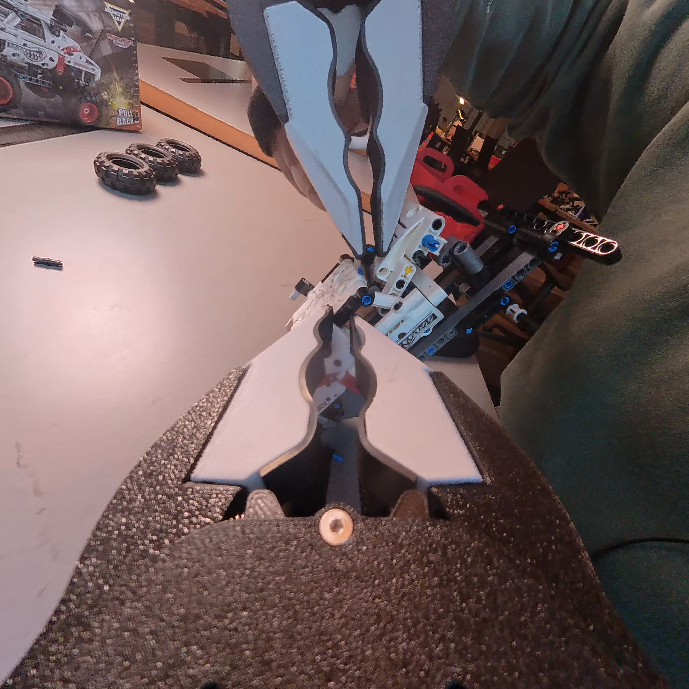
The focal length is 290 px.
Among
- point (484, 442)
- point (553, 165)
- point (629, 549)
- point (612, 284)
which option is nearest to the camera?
point (484, 442)

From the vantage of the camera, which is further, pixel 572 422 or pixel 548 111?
pixel 548 111

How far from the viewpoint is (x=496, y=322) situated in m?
2.160

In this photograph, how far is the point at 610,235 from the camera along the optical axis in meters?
0.224

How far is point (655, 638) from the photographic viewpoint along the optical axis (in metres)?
0.147

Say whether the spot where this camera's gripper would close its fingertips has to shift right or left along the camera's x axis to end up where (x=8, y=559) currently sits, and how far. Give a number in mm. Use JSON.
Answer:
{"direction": "left", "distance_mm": 142}

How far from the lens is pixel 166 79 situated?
0.572 m

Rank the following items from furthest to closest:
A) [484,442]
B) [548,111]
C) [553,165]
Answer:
[553,165]
[548,111]
[484,442]

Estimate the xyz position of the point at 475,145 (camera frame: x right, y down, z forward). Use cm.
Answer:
(186.5, -283.0, 411.1)

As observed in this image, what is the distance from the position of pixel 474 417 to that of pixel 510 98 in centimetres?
32.5

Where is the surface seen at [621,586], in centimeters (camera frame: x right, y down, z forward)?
(15.7, 13.7, 16.4)

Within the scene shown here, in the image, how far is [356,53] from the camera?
12.9 centimetres

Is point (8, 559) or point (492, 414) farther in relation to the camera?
point (492, 414)

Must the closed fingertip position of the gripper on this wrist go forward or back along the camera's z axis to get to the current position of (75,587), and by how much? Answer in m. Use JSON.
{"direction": "back", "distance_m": 0.106}

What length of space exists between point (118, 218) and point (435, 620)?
0.389m

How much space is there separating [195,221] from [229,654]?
0.393 meters

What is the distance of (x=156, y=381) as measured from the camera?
198 mm

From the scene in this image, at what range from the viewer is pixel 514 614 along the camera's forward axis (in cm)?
4.2

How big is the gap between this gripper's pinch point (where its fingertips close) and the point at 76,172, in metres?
0.380

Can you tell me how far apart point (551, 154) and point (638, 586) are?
0.355m

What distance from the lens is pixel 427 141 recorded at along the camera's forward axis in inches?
158.35

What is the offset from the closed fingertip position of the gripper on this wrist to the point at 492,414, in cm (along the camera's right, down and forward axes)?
(16.6, 9.3, 17.1)

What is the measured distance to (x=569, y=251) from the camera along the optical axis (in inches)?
5.59

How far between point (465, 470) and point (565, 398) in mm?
223

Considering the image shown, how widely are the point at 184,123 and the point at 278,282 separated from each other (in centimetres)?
46.6

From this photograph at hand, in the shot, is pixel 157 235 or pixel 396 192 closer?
pixel 396 192

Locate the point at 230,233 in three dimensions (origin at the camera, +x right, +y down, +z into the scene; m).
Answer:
(-0.141, -0.138, 0.359)
